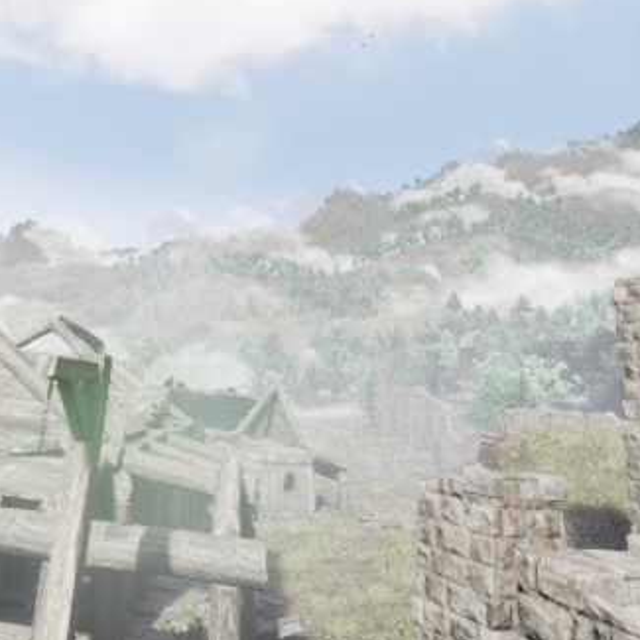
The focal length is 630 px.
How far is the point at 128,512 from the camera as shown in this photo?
441 inches

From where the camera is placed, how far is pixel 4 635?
10.6m

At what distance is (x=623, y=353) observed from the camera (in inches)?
504

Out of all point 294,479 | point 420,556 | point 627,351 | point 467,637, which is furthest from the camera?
point 294,479

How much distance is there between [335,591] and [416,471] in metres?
41.9

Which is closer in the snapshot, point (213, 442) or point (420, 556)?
point (420, 556)

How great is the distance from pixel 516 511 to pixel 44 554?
20.6 feet

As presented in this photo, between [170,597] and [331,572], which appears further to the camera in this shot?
[331,572]

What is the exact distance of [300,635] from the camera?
13.4 meters

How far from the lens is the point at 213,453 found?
52.2 ft

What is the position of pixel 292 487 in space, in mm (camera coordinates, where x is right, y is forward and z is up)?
(-1905, 36344, -8759)

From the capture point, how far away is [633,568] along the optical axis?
11.0m

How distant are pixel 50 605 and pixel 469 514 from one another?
5223 mm

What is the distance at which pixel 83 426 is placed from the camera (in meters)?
6.68

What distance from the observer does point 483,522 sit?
29.2ft

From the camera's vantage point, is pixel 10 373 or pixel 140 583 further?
pixel 140 583

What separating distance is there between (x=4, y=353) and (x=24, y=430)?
4.75 ft

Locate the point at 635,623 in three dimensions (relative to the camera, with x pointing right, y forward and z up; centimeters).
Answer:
(311, 790, -302)

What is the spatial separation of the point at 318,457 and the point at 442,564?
86.7 ft

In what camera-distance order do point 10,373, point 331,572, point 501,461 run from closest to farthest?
point 10,373
point 331,572
point 501,461

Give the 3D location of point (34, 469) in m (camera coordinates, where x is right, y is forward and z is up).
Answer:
(-4.69, 10.11, -2.42)

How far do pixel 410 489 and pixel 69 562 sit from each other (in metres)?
40.4

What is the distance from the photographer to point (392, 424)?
7704 cm
